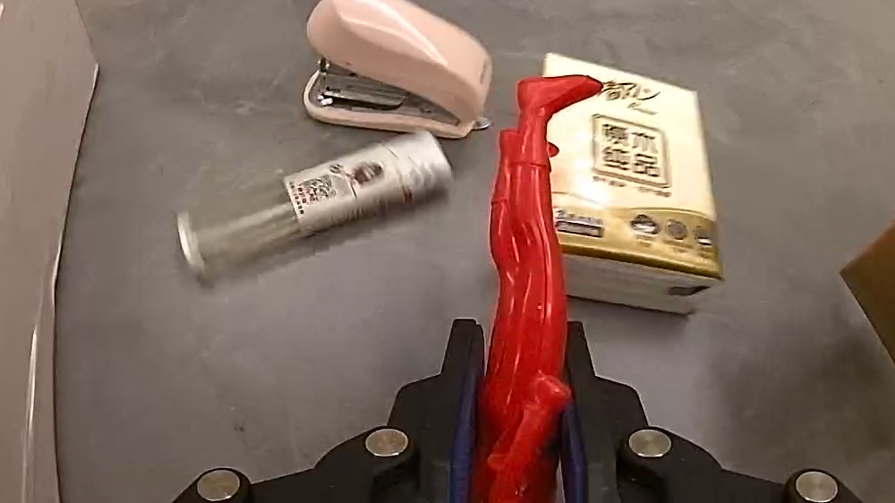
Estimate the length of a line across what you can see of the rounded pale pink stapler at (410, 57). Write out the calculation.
True size ≈ 5.4 cm
Edge pixels: (313, 47), (491, 66)
Apparent size = √((491 - 313)² + (66 - 47)²) = 179 px
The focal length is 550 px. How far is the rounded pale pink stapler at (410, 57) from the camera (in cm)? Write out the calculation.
Distance from the camera = focal length · true size / apparent size = 550 · 5.4 / 179 = 16.6 cm
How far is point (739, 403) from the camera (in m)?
0.140
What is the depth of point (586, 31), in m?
0.229
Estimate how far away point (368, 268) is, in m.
0.147
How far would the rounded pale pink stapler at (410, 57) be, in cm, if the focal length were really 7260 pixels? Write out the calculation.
Distance from the camera = focal length · true size / apparent size = 7260 · 5.4 / 179 = 219.0 cm
